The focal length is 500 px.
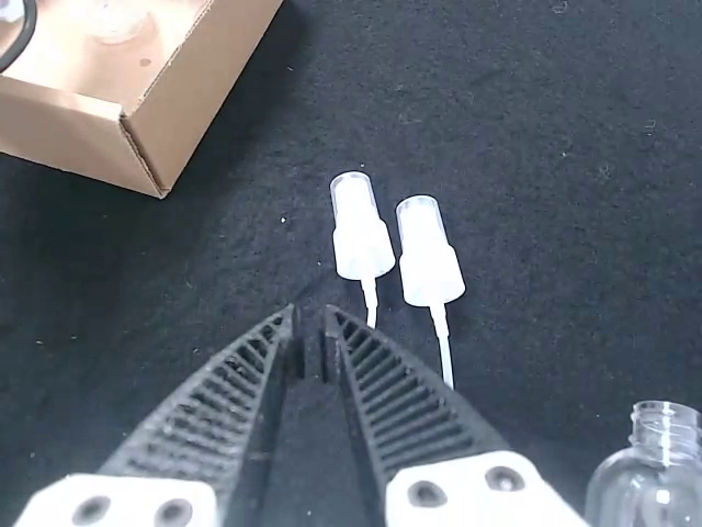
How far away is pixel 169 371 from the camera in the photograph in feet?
0.619

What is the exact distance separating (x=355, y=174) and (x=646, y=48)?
0.176m

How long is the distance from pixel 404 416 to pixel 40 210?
0.664 ft

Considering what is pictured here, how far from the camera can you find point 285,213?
219 millimetres

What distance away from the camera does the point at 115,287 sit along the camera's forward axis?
0.674 feet

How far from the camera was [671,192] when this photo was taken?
0.219 metres

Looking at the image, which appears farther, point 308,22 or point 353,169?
point 308,22

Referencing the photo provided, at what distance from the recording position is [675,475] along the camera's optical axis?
13.7cm

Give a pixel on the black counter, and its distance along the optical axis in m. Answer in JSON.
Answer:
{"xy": [548, 109], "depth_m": 0.243}

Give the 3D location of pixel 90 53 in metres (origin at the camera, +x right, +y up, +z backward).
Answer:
(-0.132, 0.107, -0.260)

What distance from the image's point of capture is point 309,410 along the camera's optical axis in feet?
0.594

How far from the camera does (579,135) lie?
23.5 cm

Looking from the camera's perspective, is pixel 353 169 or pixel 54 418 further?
pixel 353 169

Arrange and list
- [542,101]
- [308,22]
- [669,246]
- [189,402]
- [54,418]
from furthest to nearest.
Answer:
1. [308,22]
2. [542,101]
3. [669,246]
4. [54,418]
5. [189,402]

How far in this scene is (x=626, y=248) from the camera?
0.207m

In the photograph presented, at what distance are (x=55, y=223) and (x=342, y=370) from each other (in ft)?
0.560

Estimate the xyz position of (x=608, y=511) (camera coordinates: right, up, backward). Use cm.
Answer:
(7.5, -7.2, -14.2)

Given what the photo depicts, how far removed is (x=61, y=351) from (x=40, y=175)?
91mm
